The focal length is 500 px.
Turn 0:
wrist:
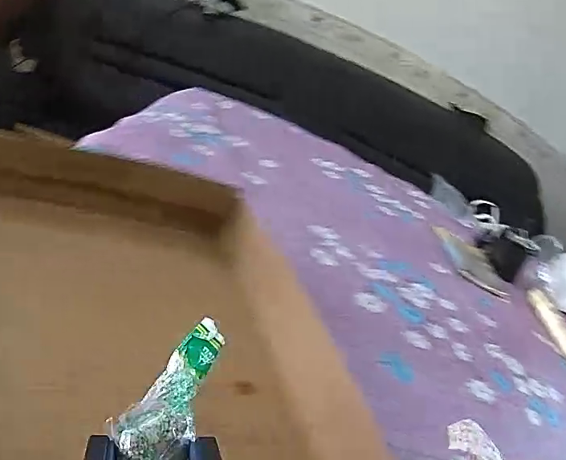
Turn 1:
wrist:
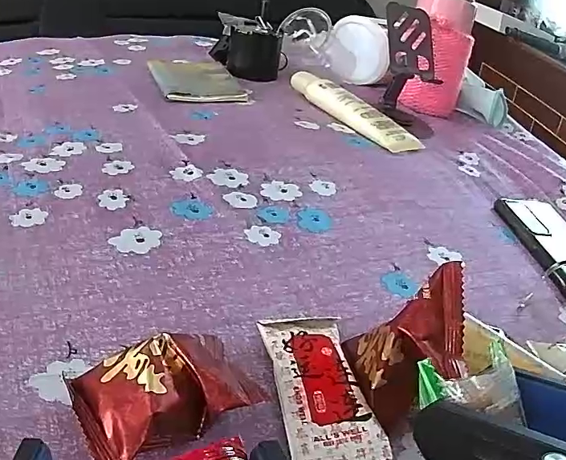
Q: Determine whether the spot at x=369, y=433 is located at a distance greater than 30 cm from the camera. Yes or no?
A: No
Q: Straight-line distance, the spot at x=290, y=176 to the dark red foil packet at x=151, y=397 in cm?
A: Approximately 22.1 cm
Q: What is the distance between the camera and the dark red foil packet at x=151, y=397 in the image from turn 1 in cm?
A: Approximately 14.2 cm
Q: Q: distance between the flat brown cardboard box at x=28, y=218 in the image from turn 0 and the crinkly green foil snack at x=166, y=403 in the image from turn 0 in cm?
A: Approximately 18.3 cm
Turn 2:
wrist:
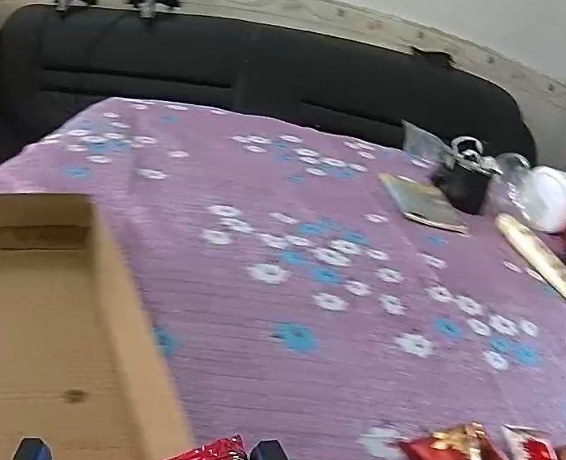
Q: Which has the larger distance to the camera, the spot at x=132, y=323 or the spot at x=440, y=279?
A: The spot at x=440, y=279
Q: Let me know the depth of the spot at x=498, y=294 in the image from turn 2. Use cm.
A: Approximately 41.8 cm
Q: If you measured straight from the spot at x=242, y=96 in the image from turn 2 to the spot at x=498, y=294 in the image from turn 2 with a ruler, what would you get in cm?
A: Approximately 117.0 cm
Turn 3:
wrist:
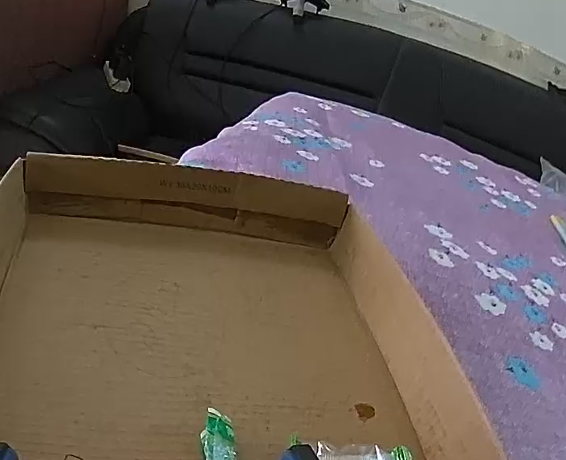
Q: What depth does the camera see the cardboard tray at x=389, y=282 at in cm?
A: Approximately 26.3 cm
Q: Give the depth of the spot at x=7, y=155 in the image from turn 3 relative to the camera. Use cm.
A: Approximately 110.9 cm
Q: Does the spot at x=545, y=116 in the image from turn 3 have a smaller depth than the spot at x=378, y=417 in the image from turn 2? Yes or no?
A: No
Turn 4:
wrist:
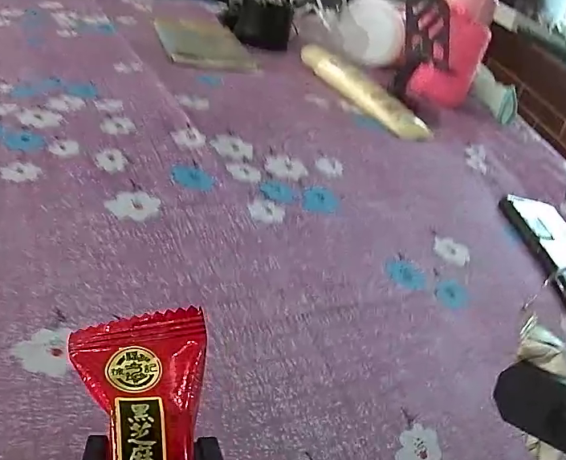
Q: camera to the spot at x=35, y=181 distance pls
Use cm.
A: Approximately 23.0 cm
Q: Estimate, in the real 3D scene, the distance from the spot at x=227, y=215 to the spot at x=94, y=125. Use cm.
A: Approximately 10.8 cm
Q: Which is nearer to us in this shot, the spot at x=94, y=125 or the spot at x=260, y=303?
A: The spot at x=260, y=303
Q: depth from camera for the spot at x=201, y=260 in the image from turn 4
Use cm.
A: Approximately 21.9 cm
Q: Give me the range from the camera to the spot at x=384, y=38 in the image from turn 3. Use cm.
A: Approximately 146.2 cm
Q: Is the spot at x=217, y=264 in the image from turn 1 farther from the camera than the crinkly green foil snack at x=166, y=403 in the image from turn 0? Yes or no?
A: Yes
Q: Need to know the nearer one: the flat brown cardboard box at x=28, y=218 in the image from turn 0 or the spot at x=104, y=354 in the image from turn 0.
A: The spot at x=104, y=354 in the image from turn 0
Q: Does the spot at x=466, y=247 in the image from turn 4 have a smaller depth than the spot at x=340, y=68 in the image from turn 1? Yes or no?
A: Yes
